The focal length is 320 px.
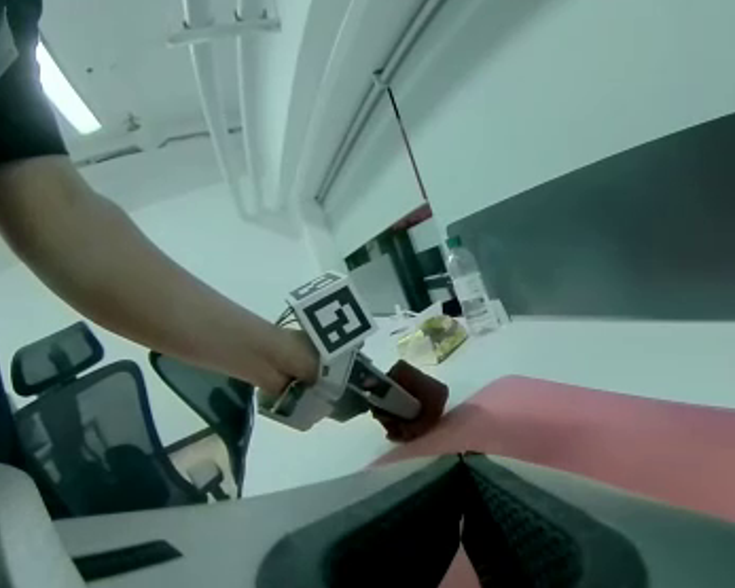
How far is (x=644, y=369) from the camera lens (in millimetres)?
264

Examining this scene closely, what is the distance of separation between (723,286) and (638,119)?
16.06 inches

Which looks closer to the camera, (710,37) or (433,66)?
(710,37)

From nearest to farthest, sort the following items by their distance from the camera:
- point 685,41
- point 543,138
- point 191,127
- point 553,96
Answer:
point 685,41
point 553,96
point 543,138
point 191,127

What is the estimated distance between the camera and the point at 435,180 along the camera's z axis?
1164mm

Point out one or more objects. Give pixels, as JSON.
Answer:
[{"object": "ceiling strip", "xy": [66, 94]}]

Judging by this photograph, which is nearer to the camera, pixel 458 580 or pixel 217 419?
pixel 458 580

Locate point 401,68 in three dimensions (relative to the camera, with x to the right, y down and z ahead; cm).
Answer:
(8.5, -87.2, 109.6)

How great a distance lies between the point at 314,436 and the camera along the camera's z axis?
50.6 cm

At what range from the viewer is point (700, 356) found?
0.22 meters

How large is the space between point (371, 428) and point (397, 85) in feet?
4.12

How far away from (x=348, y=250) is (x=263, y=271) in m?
1.15

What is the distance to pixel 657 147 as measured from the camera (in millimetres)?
250

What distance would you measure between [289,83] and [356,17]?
25.78 inches

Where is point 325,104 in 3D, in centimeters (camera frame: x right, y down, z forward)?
(-24.1, -89.8, 144.9)

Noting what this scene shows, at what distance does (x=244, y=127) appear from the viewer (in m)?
1.77

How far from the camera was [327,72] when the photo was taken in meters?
1.28

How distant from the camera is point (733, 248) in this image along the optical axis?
203mm
